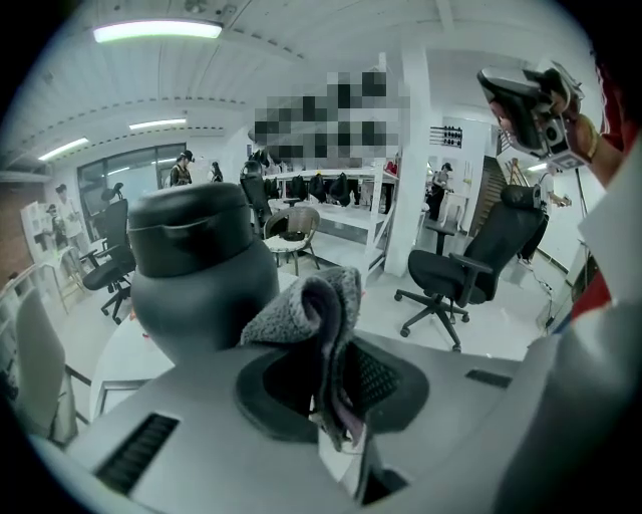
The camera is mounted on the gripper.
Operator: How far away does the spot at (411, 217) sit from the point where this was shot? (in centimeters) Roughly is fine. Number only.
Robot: 141
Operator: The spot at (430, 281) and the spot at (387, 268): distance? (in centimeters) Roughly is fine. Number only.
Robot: 98
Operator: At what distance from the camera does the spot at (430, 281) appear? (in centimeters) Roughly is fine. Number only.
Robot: 74
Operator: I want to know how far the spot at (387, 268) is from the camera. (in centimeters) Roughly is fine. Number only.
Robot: 170
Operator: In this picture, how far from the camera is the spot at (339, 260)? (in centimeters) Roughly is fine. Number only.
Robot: 157
